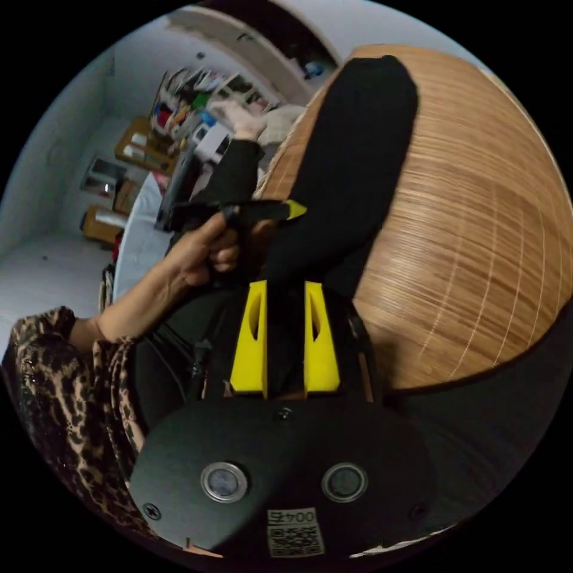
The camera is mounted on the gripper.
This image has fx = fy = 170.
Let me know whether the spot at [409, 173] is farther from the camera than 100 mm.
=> Yes.
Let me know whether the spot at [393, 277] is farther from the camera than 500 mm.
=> No.
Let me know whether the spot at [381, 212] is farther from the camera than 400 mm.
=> No.
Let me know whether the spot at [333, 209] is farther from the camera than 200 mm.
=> Yes.
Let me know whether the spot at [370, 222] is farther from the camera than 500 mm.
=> No.
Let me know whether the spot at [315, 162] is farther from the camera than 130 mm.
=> Yes.
